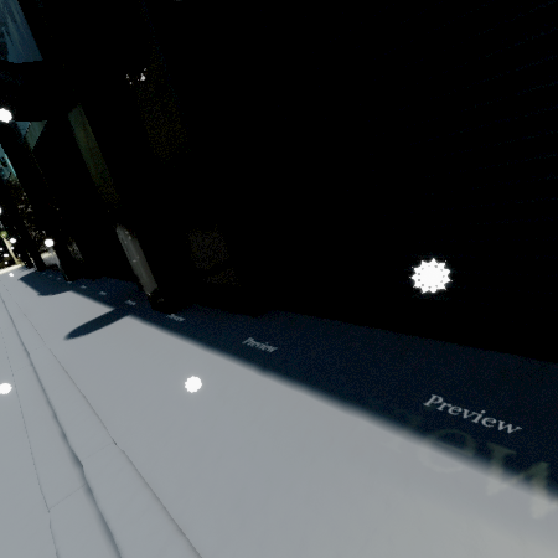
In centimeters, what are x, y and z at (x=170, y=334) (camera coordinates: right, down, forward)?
(-172, 90, 615)

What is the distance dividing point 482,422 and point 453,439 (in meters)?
0.26

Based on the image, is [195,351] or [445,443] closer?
[445,443]

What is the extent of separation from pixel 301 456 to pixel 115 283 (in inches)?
404

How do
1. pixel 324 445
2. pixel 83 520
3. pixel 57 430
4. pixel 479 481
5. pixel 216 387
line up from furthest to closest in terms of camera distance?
pixel 57 430 > pixel 216 387 > pixel 83 520 > pixel 324 445 > pixel 479 481

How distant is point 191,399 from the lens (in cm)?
406

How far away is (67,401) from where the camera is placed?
190 inches

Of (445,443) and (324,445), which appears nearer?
(445,443)

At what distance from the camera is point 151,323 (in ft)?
22.9

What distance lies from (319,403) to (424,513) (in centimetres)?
131

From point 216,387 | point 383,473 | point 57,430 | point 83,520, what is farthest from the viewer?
point 57,430

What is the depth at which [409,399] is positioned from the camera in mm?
3131

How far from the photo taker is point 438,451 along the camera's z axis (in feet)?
8.46

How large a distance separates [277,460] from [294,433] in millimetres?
293

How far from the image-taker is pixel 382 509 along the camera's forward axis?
230 cm

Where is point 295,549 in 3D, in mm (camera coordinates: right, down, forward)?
(92, 1551, 2205)

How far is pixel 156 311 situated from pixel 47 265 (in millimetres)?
18607

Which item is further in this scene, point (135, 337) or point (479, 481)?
point (135, 337)

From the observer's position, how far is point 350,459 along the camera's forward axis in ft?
8.92

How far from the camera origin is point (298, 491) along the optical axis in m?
2.58

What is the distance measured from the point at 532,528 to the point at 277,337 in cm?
320

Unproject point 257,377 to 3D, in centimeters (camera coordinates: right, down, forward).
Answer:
(-24, 105, 412)

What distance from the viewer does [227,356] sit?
15.7 ft
